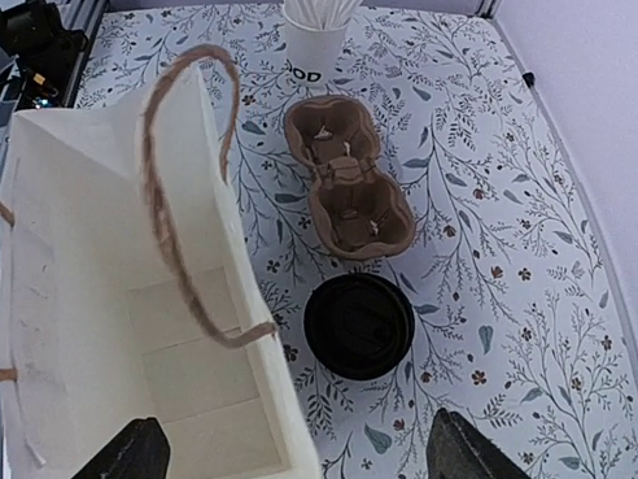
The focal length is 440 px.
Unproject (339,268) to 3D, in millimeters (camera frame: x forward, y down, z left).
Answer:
(468, 30, -21)

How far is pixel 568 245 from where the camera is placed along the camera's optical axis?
1.702ft

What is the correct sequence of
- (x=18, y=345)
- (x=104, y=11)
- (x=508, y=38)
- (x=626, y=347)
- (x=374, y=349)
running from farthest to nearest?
1. (x=508, y=38)
2. (x=104, y=11)
3. (x=626, y=347)
4. (x=374, y=349)
5. (x=18, y=345)

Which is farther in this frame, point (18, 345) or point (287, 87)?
point (287, 87)

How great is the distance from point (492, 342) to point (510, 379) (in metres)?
0.047

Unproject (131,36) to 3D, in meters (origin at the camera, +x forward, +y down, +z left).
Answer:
(0.594, -0.314, 0.290)

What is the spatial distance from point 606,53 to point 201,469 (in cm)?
70.6

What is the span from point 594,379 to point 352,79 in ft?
1.667

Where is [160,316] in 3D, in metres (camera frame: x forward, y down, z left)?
(0.419, 0.078, 0.158)

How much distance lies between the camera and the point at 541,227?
52.5 centimetres

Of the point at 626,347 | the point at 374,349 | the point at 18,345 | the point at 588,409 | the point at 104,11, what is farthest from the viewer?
the point at 104,11

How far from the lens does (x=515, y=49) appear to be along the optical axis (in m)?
0.709

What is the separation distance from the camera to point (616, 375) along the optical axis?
0.446 meters

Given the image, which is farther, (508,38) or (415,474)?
(508,38)

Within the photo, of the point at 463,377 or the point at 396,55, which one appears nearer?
the point at 463,377

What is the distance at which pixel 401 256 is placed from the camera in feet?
1.583

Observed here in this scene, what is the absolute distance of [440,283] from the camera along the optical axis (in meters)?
0.474

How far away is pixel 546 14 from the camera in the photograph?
60.5 centimetres

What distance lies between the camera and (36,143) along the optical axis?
0.202m

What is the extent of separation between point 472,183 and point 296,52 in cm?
28.0

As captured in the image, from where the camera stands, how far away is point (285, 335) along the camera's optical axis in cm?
42.9

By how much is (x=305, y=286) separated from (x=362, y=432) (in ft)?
0.523

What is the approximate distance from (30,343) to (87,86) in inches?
19.85
